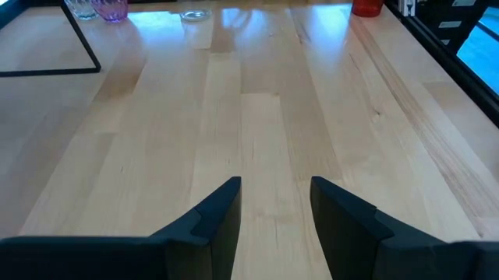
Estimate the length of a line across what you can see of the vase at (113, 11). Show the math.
Actual span ~ 5.4 cm
Opposite edges: (96, 11), (127, 11)
Span in pixels = 127 - 96 = 31 px
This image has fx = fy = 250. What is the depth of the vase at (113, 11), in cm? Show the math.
Distance = focal length * actual span / span in pixels = 250 * 5.4 / 31 = 43.5 cm
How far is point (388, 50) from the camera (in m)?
0.381
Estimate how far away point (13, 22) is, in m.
0.466
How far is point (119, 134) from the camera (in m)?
0.279
